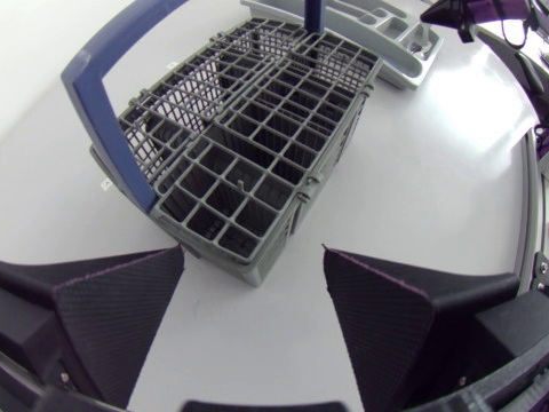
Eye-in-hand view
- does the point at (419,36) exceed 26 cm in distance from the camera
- Yes.
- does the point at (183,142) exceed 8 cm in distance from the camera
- Yes.
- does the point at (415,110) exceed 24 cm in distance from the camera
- Yes.
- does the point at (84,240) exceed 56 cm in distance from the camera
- No.
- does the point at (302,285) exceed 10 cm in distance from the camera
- Yes.
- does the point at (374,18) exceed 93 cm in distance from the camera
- No.
